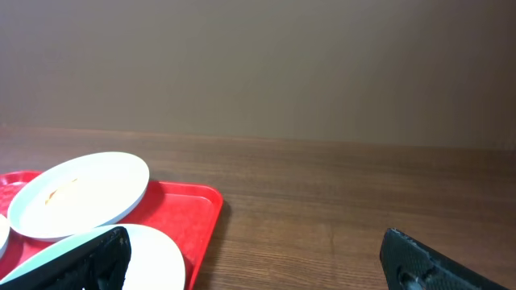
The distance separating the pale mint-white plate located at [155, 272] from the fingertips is 23.7 centimetres.
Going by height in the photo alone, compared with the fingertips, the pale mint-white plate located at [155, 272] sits lower.
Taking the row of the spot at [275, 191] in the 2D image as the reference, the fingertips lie below it.
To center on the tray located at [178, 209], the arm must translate left.
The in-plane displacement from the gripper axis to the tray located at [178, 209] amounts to 11.4 centimetres left and 17.4 centimetres down.
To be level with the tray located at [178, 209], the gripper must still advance 23.5 centimetres.
